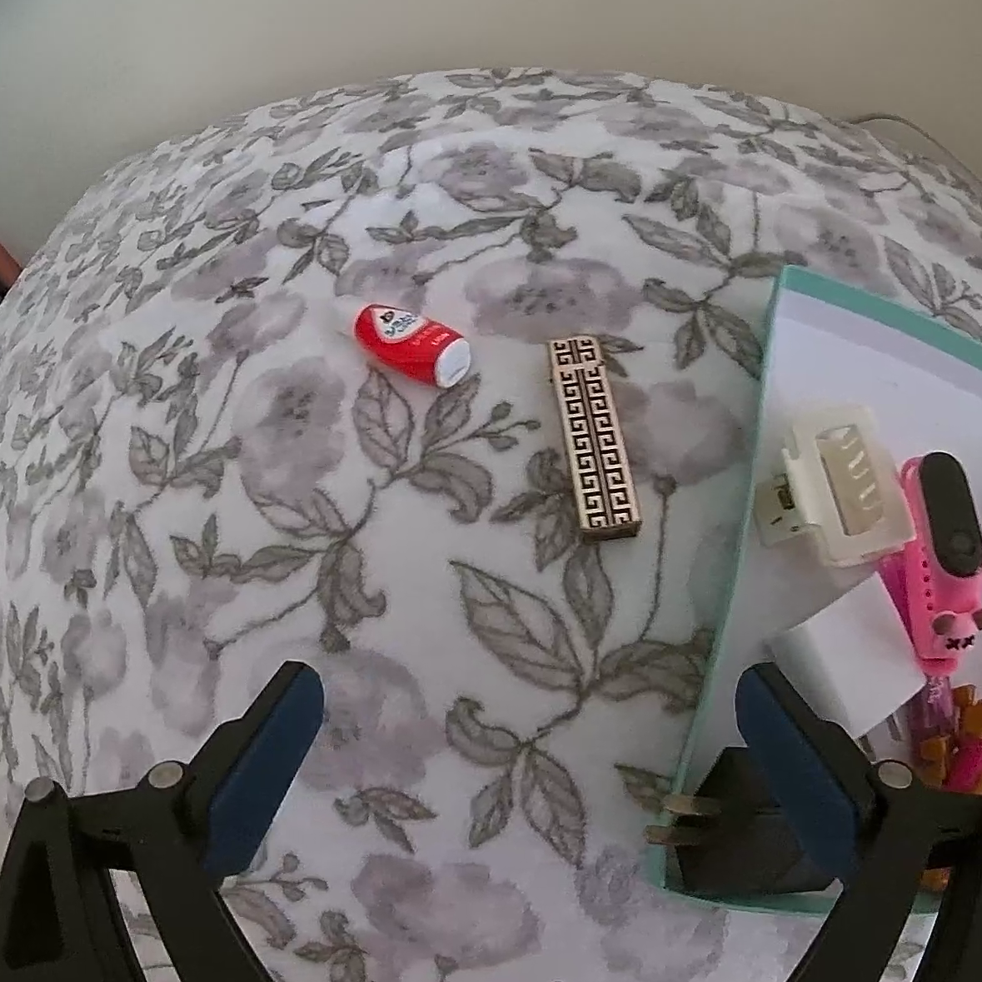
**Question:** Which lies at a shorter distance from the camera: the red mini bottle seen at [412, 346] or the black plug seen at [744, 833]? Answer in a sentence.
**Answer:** For the red mini bottle seen at [412, 346] versus the black plug seen at [744, 833], closer to the camera is the black plug.

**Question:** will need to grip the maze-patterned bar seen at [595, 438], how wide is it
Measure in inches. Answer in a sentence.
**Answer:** The real-world width of the maze-patterned bar seen at [595, 438] is close to 0.8in.

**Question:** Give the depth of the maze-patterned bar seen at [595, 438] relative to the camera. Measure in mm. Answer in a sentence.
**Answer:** The range from the camera to the maze-patterned bar seen at [595, 438] is 176mm.

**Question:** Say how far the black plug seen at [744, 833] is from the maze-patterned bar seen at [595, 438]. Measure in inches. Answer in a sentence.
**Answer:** The Euclidean distance from the black plug seen at [744, 833] to the maze-patterned bar seen at [595, 438] measures 5.3in.

